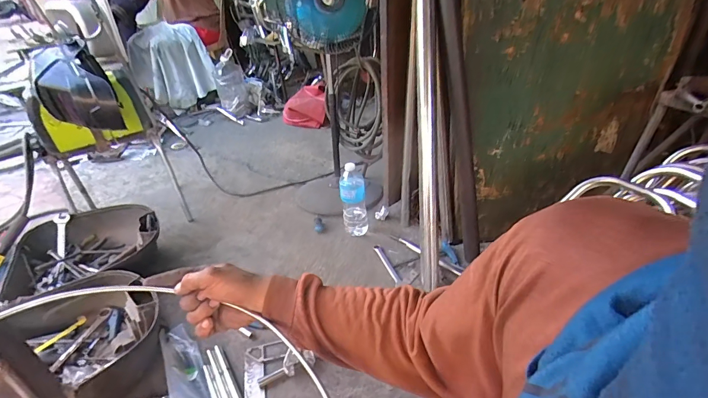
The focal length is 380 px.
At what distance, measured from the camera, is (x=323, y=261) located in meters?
1.203

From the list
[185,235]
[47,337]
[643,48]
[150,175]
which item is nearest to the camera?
[47,337]

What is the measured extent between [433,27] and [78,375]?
1132 mm

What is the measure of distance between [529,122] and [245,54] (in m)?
2.208

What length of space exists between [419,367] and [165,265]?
1103mm

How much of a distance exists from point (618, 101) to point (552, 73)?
0.220 m

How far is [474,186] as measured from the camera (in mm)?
1200

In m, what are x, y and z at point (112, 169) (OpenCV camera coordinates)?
(-1.151, -0.143, 1.793)

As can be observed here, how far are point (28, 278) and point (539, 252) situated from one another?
1.382m

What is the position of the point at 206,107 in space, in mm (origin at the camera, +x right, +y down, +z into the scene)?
(-904, -562, 2302)

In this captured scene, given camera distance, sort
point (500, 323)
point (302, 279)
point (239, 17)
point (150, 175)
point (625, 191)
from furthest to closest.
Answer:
point (239, 17)
point (150, 175)
point (625, 191)
point (302, 279)
point (500, 323)

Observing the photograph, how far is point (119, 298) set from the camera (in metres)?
0.998

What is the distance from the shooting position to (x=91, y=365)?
34.43 inches

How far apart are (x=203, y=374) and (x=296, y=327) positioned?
0.559m

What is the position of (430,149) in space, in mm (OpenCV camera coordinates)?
(221, -143, 1083)

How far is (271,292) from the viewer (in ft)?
1.485

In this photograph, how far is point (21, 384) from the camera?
0.437m

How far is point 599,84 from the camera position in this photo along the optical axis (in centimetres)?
110.8

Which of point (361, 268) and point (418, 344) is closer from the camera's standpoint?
point (418, 344)

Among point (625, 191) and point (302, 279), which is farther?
point (625, 191)

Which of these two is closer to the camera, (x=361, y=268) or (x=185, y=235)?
(x=361, y=268)

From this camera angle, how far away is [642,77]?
1.109 m

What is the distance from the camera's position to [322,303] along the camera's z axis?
0.449m
